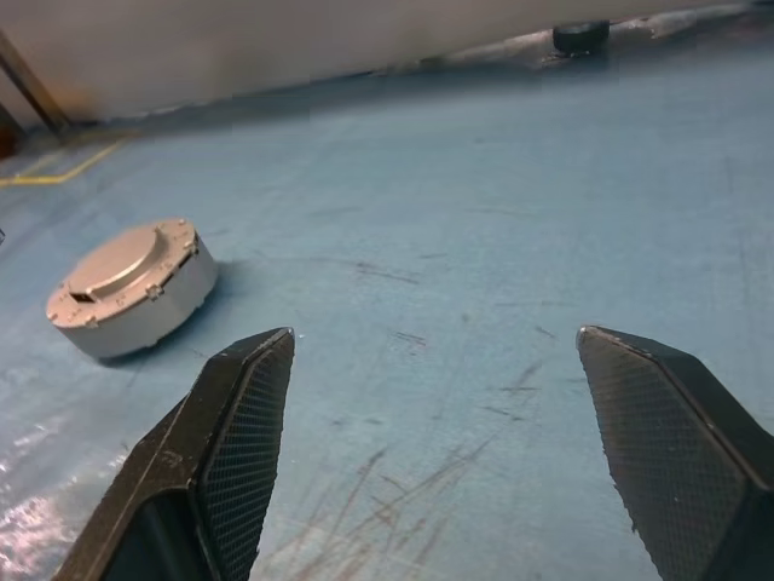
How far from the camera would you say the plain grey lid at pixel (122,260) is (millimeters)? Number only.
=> 282
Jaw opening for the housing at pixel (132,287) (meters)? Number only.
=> 0.093
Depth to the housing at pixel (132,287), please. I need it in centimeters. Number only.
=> 27.1
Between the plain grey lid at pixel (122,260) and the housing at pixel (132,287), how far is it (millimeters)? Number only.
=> 22
